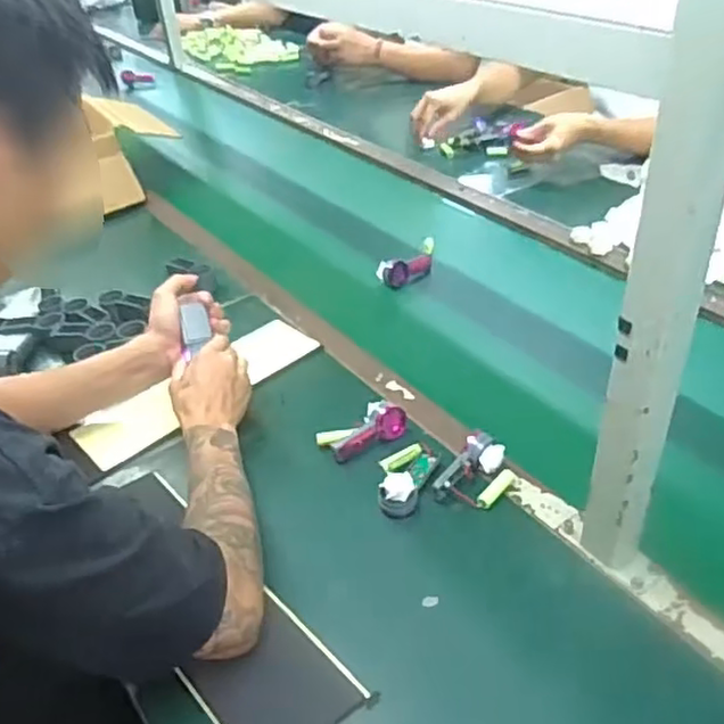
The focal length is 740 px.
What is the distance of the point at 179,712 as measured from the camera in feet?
1.972

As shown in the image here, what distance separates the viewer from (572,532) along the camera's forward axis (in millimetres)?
713

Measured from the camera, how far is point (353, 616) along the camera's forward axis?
66.3 cm

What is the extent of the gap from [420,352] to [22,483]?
2.127 ft

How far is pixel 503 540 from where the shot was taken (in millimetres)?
708

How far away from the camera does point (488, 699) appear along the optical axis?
1.979ft

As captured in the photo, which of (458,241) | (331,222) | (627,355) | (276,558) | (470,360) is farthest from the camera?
(331,222)

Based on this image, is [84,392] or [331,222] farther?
[331,222]

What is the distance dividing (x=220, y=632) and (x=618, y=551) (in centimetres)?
35.8

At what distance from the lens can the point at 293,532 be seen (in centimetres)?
76.3

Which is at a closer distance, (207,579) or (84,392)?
(207,579)

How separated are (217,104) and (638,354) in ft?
5.776

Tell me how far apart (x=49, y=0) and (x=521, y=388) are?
2.217ft

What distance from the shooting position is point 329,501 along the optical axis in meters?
0.795

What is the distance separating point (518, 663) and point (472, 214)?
2.918 feet

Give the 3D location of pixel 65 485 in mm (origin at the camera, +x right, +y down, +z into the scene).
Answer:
(-205, 86, 508)

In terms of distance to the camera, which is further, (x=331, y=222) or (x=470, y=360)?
(x=331, y=222)

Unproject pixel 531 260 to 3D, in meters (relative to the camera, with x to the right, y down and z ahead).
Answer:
(0.277, -0.164, 1.227)

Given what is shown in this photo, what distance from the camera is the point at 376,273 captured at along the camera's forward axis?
1.173 metres

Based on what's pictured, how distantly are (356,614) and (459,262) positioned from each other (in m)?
0.705

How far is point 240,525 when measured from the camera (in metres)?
0.660

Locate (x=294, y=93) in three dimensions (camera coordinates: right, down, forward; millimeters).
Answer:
(-195, -770, 2236)

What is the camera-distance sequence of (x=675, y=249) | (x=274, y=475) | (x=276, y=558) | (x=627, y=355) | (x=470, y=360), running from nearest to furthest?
(x=675, y=249) < (x=627, y=355) < (x=276, y=558) < (x=274, y=475) < (x=470, y=360)
